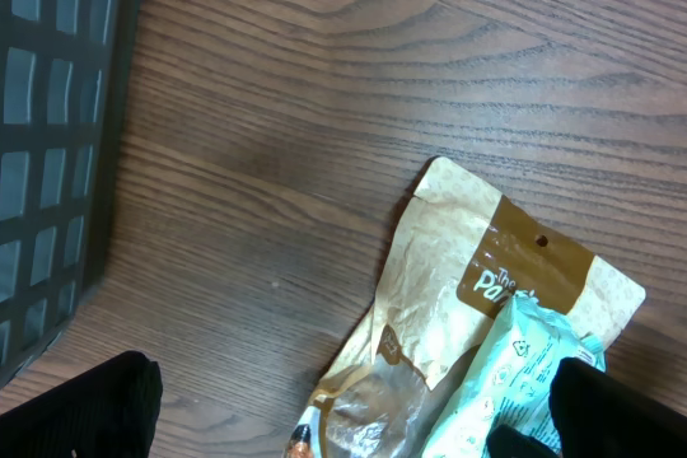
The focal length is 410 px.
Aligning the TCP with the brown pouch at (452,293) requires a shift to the right.
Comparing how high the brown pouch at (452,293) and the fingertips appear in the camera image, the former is higher.
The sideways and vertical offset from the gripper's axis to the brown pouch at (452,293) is 55 mm to the right and 54 mm down.
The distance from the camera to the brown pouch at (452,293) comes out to 219 mm.
